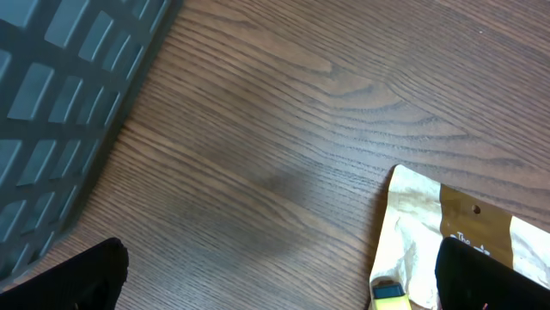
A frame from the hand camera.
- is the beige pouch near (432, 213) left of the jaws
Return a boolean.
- false
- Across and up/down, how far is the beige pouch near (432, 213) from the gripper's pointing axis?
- right 12.8 cm / down 7.0 cm
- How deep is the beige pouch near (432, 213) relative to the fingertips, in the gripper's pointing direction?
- 11.2 cm
